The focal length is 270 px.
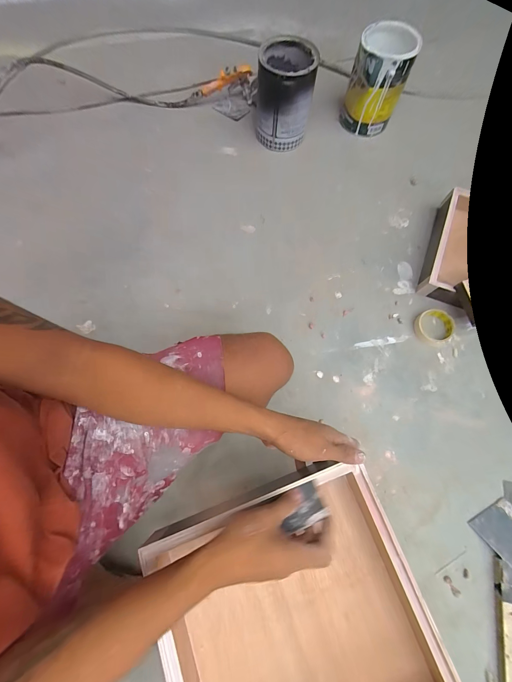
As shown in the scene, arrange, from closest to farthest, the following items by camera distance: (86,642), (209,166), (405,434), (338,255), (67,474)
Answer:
1. (86,642)
2. (67,474)
3. (405,434)
4. (338,255)
5. (209,166)

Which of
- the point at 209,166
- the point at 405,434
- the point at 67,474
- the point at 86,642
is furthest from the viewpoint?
the point at 209,166

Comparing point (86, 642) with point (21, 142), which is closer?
point (86, 642)

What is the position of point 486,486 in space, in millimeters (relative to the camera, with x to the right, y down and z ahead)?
(515, 324, 607)

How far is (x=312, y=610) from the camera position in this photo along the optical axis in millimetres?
364

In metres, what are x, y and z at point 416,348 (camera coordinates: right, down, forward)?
(0.412, 0.020, 0.696)

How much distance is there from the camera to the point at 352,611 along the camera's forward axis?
14.33 inches

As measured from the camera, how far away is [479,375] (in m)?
0.675

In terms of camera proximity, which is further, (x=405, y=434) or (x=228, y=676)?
(x=405, y=434)

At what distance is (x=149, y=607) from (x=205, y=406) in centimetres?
19.6

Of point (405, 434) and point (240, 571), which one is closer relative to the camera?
point (240, 571)

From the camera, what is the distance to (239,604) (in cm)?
37.1

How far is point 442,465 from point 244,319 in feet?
1.883

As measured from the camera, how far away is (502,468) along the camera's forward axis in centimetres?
62.0

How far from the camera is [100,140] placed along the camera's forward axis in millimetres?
957

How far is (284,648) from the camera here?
35.5 centimetres

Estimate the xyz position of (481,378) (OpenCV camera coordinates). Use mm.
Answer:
(558, 93, 673)

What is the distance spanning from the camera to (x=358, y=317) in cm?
71.7

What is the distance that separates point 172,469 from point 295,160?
991 mm

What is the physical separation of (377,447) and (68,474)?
0.595m

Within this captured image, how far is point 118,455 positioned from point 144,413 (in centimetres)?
8.8

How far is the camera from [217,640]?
358 mm

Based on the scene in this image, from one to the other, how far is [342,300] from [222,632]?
0.677 meters
